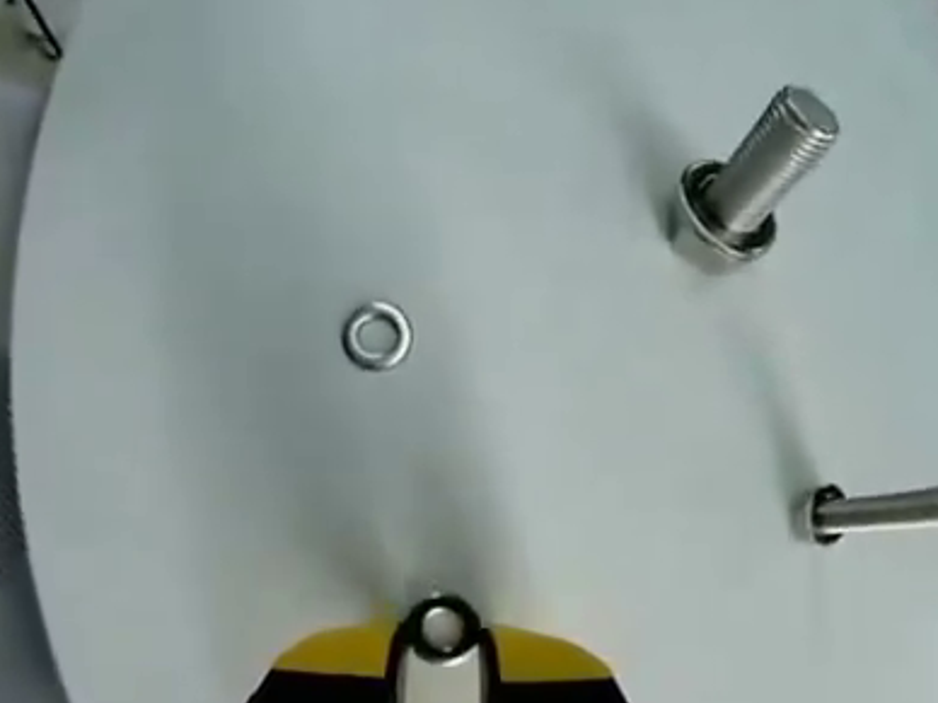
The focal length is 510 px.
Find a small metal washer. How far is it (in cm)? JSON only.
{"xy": [373, 312], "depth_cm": 13.7}
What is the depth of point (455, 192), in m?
0.145
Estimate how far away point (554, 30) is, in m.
0.164
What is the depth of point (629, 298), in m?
0.136
